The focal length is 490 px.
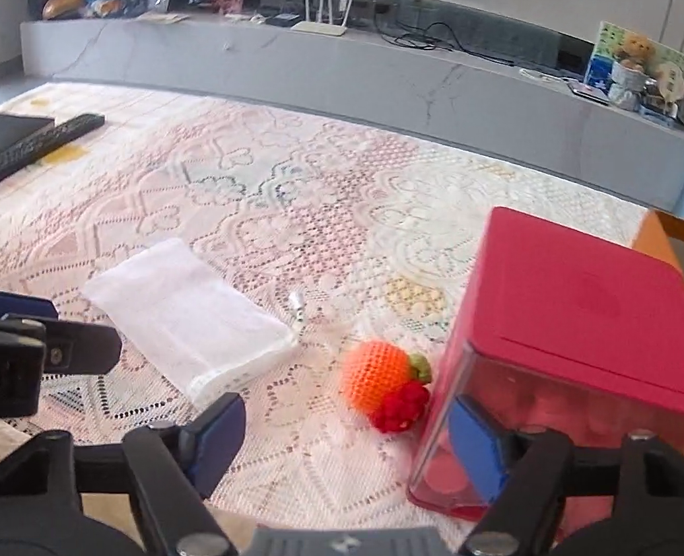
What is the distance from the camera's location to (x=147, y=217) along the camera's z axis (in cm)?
41.8

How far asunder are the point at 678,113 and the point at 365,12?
1.294 metres

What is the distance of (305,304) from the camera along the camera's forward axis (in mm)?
350

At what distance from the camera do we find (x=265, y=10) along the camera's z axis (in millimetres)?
1860

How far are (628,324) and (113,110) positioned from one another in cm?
67.5

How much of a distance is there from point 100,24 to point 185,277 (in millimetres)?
2091

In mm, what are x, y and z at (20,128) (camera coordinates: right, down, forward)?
(-429, -200, 534)

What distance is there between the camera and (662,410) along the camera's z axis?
0.509 ft

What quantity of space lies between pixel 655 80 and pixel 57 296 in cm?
196.9

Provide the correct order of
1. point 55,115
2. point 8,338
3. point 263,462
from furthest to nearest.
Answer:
point 55,115, point 263,462, point 8,338

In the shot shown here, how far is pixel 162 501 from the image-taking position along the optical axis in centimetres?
6.5

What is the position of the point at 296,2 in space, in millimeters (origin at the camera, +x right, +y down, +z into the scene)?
(-192, -1141, 1820)

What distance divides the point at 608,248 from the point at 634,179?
5.488 ft

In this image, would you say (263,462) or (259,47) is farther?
(259,47)

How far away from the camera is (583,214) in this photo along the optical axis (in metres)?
0.525

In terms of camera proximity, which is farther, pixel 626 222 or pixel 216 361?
pixel 626 222

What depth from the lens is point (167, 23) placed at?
175.0 cm

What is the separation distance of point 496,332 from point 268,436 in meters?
0.148

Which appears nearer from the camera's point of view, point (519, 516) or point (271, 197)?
point (519, 516)

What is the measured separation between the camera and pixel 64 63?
1.973 m

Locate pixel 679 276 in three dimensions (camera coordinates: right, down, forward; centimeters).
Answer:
(18.4, -0.2, 22.4)

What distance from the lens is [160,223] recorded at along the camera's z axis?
0.414m

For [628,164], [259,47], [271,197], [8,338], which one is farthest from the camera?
[259,47]
